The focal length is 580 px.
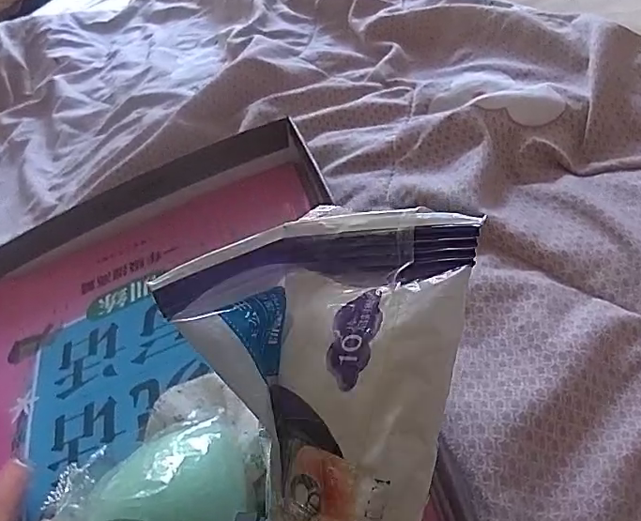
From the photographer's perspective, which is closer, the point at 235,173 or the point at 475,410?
the point at 475,410

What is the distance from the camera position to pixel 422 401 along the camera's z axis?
0.279 feet

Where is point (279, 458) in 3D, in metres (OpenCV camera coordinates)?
(-0.008, 0.036, 0.102)

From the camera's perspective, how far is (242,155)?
13.07 inches

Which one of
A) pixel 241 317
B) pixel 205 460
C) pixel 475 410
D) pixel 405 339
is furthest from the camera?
pixel 475 410

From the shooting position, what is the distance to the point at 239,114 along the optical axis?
0.403 m

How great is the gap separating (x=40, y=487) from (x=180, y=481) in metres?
0.127

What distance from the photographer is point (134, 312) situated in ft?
0.928

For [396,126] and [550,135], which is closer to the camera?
[550,135]

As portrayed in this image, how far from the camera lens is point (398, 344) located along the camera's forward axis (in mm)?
89

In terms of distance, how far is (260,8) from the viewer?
0.538m

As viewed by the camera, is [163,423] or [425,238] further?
[163,423]

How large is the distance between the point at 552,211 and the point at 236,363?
18.7cm

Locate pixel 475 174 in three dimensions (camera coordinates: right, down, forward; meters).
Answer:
(0.070, -0.041, 0.259)

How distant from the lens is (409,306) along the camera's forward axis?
0.090 metres

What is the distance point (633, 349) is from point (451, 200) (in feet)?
0.347

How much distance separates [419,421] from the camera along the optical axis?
0.084 meters

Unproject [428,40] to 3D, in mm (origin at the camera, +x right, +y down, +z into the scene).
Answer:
(80, -171, 419)

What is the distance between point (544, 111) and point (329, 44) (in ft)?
0.825

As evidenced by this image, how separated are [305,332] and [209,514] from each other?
55 millimetres

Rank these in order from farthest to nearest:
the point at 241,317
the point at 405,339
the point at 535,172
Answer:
the point at 535,172
the point at 241,317
the point at 405,339

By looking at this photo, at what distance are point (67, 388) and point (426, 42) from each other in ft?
1.129

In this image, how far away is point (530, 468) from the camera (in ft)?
0.528
